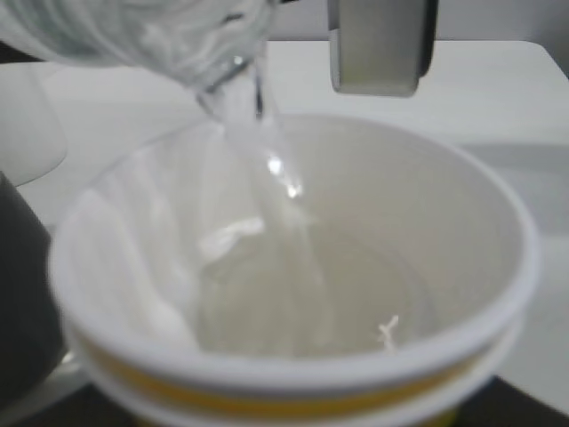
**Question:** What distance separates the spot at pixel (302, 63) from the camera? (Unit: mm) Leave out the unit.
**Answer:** 489

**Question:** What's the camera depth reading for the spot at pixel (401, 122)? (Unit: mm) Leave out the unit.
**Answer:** 362

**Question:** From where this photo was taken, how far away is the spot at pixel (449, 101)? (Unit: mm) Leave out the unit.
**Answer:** 385

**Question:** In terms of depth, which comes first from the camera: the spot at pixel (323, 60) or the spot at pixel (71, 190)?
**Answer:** spot at pixel (71, 190)

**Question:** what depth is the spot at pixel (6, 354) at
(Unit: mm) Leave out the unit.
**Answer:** 163

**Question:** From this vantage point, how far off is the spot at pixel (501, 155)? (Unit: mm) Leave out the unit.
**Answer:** 310

